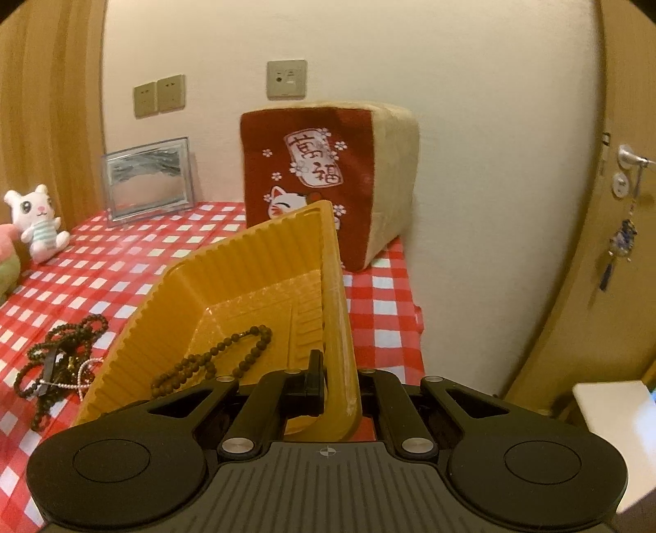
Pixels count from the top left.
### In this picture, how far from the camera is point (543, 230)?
Approximately 0.60 m

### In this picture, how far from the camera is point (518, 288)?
Approximately 0.69 m

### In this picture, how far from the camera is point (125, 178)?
Approximately 0.53 m

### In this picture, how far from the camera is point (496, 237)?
Approximately 0.63 m

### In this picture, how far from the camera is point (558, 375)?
Approximately 0.63 m

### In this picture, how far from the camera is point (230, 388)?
Approximately 0.08 m

